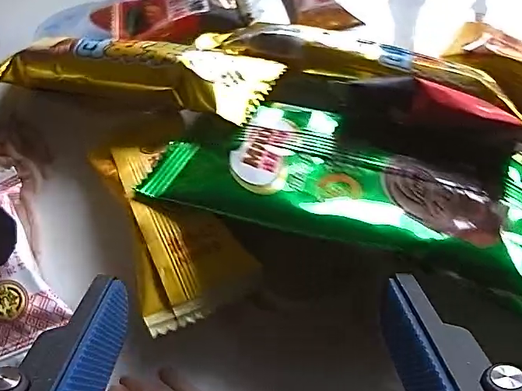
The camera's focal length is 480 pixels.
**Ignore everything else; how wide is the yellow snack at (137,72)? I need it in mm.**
25 mm

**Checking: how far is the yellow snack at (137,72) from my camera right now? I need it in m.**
0.170 m

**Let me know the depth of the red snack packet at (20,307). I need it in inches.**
5.0 in

